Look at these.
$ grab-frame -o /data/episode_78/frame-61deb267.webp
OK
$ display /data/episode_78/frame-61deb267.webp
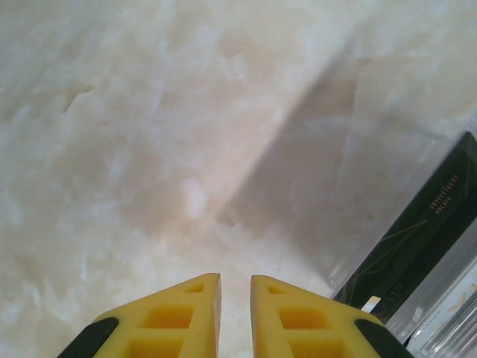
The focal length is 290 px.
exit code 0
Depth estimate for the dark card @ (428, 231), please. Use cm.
I'd say 11.4 centimetres.
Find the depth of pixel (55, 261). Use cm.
20.8 centimetres, roughly.
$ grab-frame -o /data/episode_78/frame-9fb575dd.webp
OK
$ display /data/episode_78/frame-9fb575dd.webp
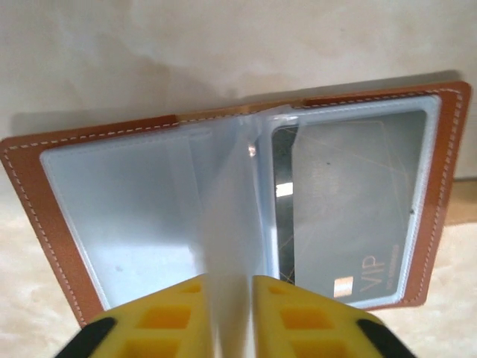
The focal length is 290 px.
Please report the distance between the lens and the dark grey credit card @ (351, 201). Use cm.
It's 10.7 centimetres away.
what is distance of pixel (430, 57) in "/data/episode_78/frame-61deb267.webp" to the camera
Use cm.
15.5 centimetres from the camera.
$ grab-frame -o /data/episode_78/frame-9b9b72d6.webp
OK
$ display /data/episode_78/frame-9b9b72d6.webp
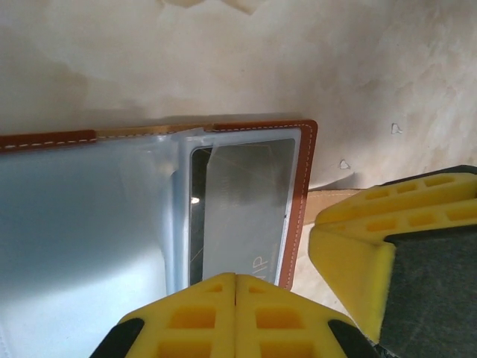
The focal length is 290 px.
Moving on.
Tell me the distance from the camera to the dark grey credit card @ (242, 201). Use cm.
That's 12.6 centimetres.
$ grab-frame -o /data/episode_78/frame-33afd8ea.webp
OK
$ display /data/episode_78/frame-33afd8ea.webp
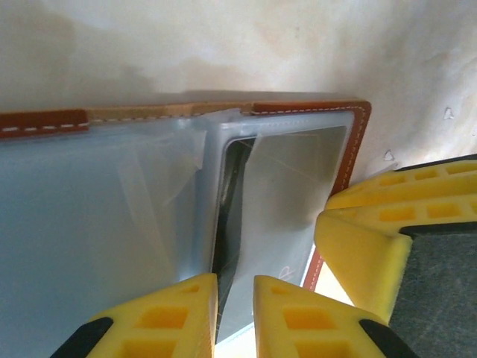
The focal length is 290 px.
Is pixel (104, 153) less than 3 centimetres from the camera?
nope
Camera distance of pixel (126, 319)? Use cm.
Around 6.3 centimetres.
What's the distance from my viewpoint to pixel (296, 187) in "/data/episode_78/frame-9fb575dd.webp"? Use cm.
About 10.2 centimetres from the camera.
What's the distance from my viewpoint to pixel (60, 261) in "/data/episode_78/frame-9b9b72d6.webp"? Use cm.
9.4 centimetres.
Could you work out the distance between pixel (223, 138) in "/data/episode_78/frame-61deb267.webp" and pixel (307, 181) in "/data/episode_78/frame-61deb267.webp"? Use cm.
About 5.6 centimetres, straight-line.
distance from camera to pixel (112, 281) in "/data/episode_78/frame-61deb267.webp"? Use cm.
Pixel (112, 281) in "/data/episode_78/frame-61deb267.webp" sits about 20.2 centimetres away.
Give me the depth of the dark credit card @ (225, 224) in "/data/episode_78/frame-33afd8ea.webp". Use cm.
Looks like 9.2 centimetres.
